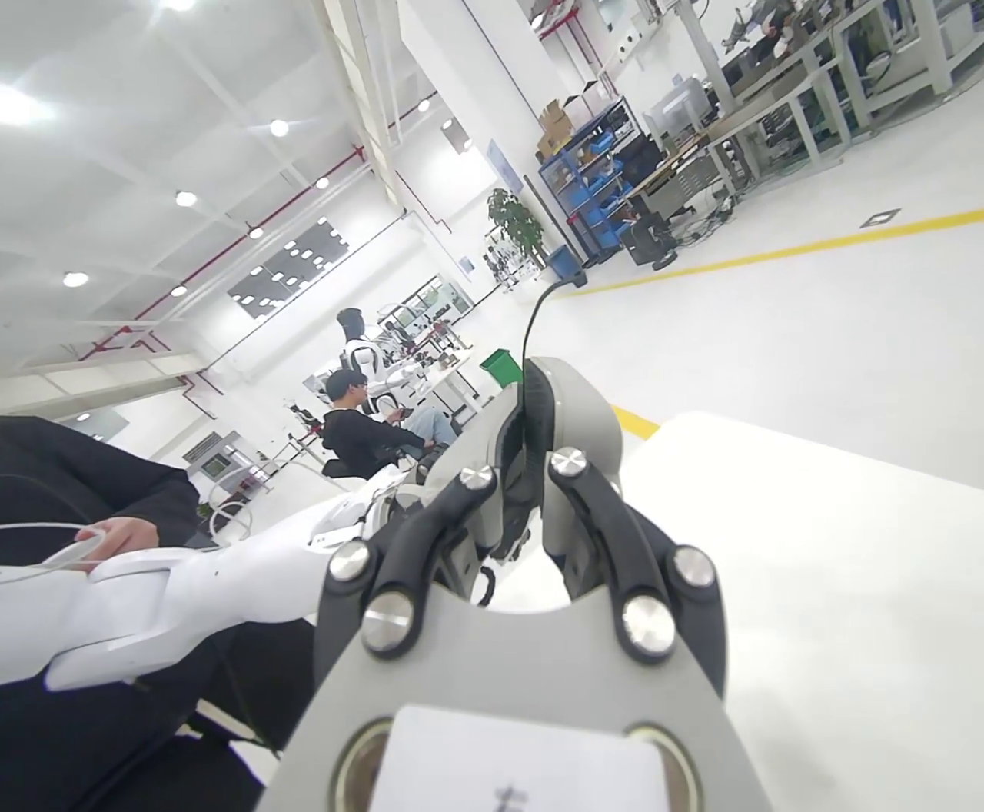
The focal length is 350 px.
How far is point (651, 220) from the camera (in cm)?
347.0
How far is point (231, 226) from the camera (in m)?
5.021
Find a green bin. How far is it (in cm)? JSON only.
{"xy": [500, 364], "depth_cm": 264.9}
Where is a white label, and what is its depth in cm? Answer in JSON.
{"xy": [446, 760], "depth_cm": 4.4}
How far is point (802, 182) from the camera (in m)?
2.753
